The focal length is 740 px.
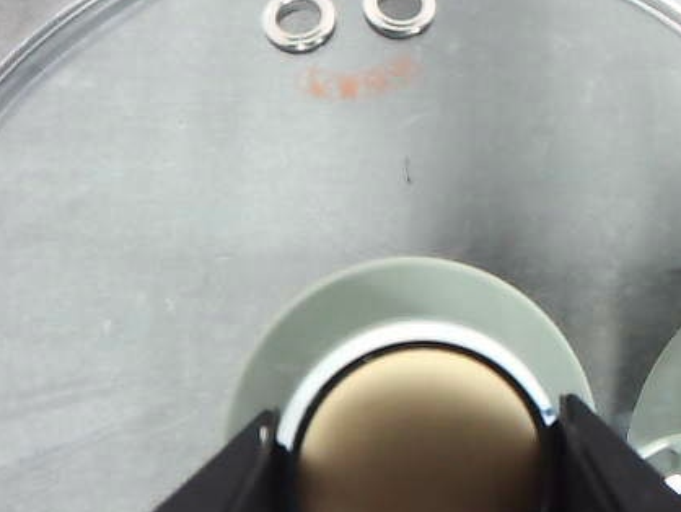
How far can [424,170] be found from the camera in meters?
0.440

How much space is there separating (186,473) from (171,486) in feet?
0.033

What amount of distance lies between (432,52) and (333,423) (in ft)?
1.225

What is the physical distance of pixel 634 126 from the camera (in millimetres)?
425

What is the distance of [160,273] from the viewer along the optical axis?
449mm

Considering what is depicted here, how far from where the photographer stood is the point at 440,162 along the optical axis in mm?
440

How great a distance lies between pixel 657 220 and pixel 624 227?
0.063 ft

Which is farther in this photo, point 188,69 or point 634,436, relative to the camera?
point 188,69

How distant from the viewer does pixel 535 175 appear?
1.413 ft

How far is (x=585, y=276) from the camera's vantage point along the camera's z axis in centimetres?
41.4

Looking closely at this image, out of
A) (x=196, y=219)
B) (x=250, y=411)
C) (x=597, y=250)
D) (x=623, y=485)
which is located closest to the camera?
(x=623, y=485)

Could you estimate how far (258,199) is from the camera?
45.1cm

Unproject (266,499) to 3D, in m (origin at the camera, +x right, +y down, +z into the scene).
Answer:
(-0.010, 0.034, 0.106)

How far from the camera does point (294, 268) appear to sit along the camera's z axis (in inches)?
17.29

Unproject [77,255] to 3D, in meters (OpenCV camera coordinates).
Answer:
(-0.153, -0.001, 0.458)

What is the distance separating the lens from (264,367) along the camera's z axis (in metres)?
0.134

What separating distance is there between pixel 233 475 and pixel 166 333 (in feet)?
1.146

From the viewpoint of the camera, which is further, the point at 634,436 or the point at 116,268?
the point at 116,268

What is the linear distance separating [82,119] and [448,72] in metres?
0.226

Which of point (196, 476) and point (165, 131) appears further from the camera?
point (165, 131)

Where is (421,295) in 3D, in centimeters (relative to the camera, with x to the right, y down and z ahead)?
(1.4, 0.7, 12.9)

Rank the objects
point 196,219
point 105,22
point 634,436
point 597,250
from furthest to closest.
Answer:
point 196,219, point 597,250, point 634,436, point 105,22

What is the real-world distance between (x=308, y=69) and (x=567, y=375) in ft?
1.145
